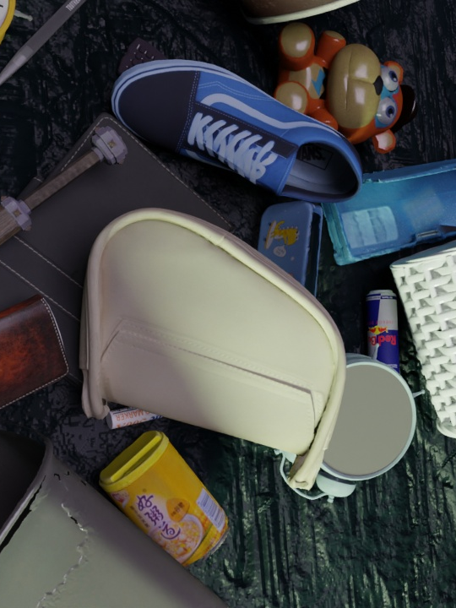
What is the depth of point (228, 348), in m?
0.59
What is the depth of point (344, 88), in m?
0.75
